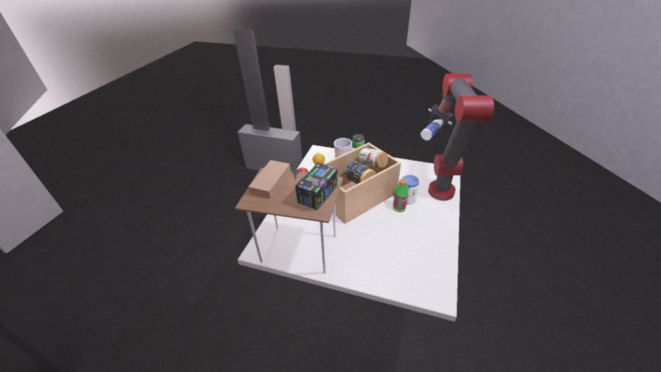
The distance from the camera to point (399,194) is 1.31 m.
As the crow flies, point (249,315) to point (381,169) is 1.23 m.
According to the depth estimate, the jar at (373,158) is 1.33 m from the camera.
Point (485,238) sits 2.39 m from the camera.
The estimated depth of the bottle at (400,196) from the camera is 1.31 m.
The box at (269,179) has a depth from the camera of 1.05 m.
